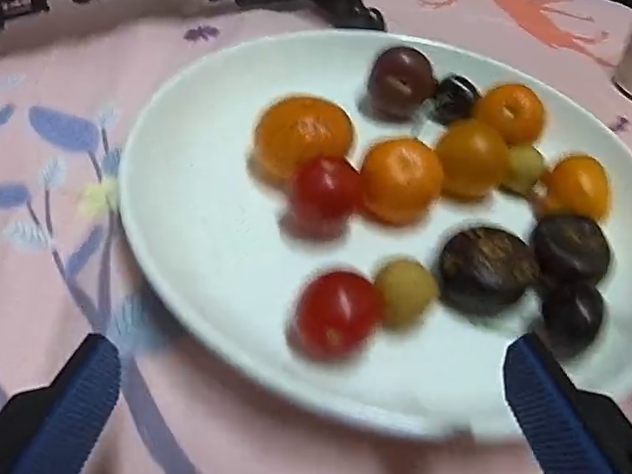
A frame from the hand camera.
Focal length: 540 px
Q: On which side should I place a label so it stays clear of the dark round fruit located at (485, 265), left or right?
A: Left.
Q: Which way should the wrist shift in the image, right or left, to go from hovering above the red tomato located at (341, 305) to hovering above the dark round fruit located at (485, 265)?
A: Right.
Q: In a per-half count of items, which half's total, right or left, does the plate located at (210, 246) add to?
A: Left.
